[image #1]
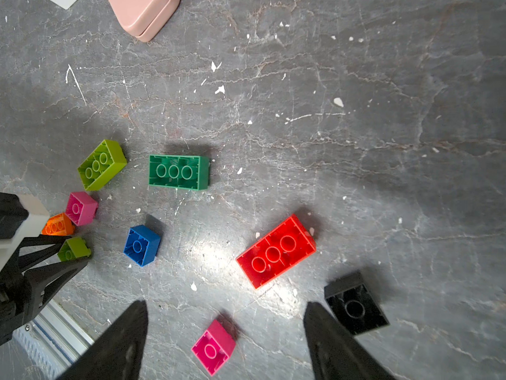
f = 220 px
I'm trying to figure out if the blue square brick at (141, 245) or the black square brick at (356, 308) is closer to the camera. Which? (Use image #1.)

black square brick

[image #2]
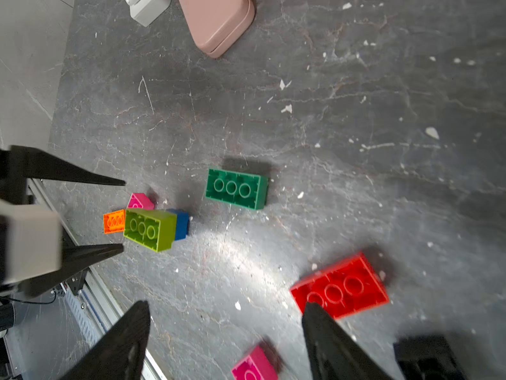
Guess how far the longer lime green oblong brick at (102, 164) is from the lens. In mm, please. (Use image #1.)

268

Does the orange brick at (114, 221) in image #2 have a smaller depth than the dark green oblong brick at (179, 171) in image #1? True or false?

false

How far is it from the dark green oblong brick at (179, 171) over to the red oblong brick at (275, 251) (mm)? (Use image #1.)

120

